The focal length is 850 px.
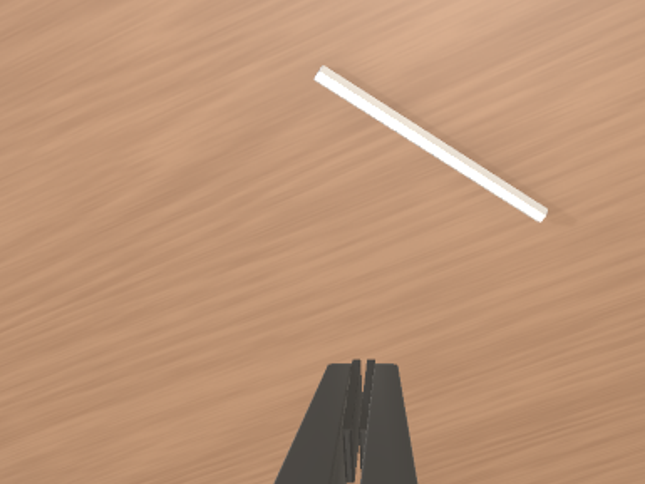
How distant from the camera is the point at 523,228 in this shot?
0.215m

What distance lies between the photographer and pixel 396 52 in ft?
0.645

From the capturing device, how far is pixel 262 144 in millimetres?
214

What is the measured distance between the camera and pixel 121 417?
0.878ft

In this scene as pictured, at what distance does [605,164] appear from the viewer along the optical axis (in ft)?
0.666

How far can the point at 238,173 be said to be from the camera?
0.718ft

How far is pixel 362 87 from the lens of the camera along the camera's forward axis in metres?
0.202

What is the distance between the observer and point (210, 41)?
0.202 metres
